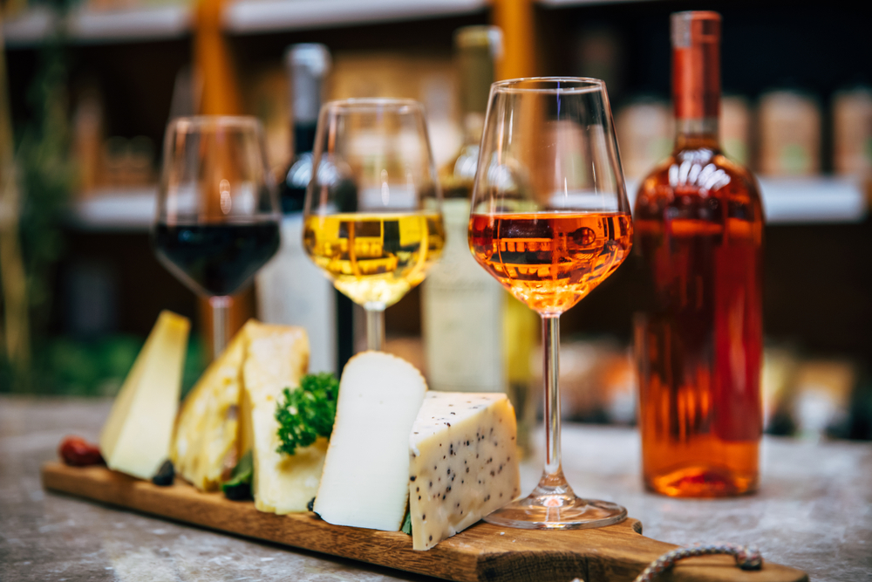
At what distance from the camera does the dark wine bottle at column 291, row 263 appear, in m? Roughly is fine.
About 0.89m from the camera.

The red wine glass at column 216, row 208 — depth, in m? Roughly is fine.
Approximately 0.86m.

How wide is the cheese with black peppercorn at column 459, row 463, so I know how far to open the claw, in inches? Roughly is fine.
Close to 2in.

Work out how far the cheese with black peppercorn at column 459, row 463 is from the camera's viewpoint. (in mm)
Depth: 668mm.

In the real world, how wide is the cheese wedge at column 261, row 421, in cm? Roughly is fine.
Maybe 5cm.

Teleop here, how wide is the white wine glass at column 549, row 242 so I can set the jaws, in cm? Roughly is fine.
8cm, roughly.

